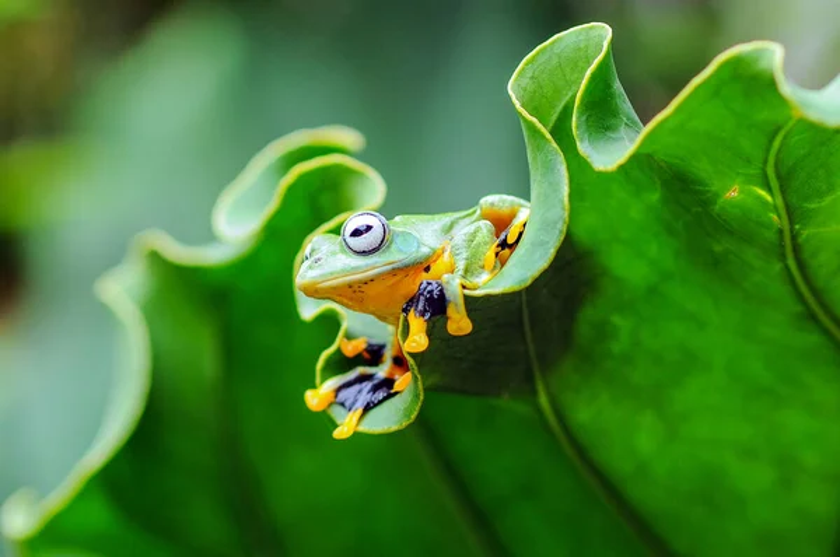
How far away from the viewer does the frog at (405,287) sit in millimetres? Answer in a sentence.
It's about 250 mm away.

Less than 740 mm from the camera: is that where point (135,409) is? Answer yes or no.
Yes

In this picture, how far from the camera is point (146,265) in millimetres? Answer in a sentence.
Its depth is about 316 mm.

What's the distance from my viewpoint to point (784,361) in millimetres? Answer in a sentence.
It's about 248 mm away.

What's the range from the camera to point (254,398) in millimetres? Tell me briefly.
Somewhere near 317 mm.

What is the Euclidean distance between point (254,398) and the frog at (405,287) in millimetres? Answer in a sentence.
That's roughly 78 mm.

